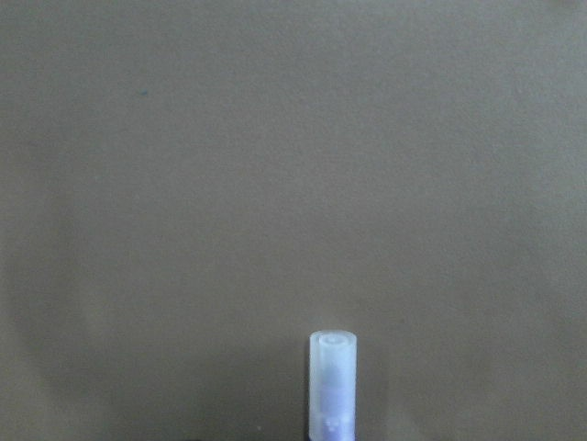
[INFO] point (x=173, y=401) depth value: 15 centimeters
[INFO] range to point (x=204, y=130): 14 centimeters
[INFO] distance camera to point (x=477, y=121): 14 centimeters
